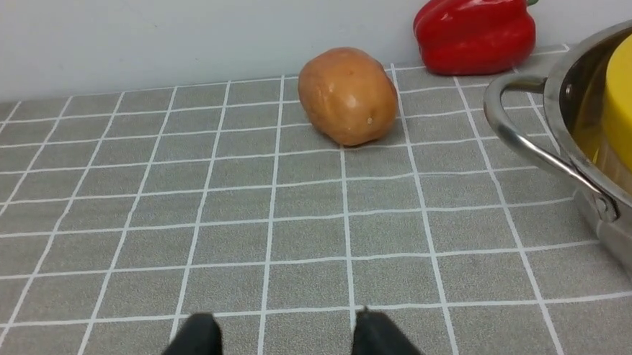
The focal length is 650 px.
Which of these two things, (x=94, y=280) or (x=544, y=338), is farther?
(x=94, y=280)

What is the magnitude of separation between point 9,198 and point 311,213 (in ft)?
0.680

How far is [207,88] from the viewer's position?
53.8cm

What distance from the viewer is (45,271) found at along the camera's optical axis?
1.197 feet

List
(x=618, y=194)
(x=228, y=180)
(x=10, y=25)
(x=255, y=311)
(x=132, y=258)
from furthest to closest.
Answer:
(x=10, y=25)
(x=228, y=180)
(x=132, y=258)
(x=255, y=311)
(x=618, y=194)

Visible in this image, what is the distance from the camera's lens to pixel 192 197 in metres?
0.414

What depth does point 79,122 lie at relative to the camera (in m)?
0.508

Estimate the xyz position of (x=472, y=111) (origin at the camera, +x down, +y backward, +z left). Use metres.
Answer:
(-0.046, -0.474, -0.111)

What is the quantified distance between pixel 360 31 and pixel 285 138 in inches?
5.22

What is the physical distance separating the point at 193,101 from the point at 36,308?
0.229 m

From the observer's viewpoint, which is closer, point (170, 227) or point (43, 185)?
point (170, 227)

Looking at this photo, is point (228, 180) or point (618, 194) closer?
point (618, 194)

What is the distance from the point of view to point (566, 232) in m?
0.363

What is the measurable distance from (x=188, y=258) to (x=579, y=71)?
0.237m

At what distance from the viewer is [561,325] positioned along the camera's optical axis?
31.1 cm

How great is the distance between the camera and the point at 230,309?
0.331 m

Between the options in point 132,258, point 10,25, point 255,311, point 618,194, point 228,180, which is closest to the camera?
point 618,194

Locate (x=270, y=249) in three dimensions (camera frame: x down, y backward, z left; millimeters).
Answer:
(41, -366, 26)

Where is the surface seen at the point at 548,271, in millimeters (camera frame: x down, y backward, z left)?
(48, -340, -118)

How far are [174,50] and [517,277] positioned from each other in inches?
13.27

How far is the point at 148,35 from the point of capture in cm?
53.0

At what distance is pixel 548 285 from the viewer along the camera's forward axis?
332 millimetres
